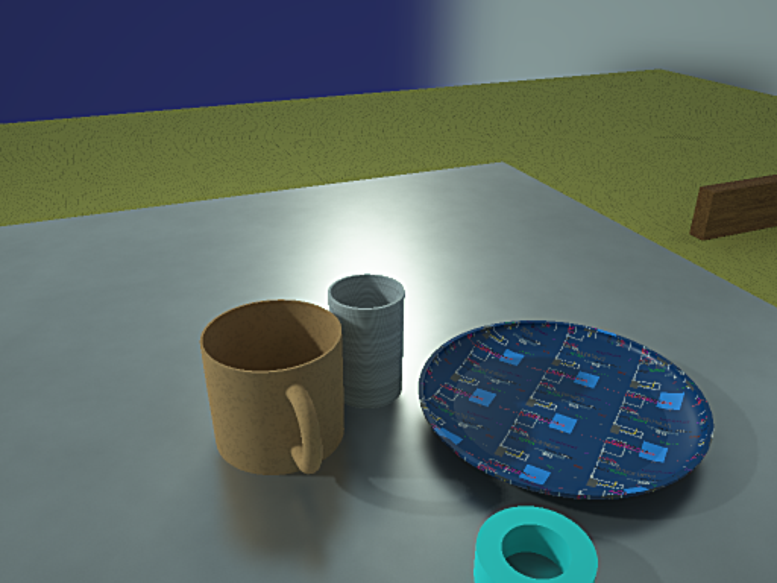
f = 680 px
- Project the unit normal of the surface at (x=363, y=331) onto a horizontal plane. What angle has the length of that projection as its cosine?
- About 1 deg.
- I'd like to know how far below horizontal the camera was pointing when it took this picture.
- About 28 deg.
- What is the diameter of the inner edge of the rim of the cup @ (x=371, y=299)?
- About 1.8 in.
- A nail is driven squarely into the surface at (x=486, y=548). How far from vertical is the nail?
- About 1 deg.
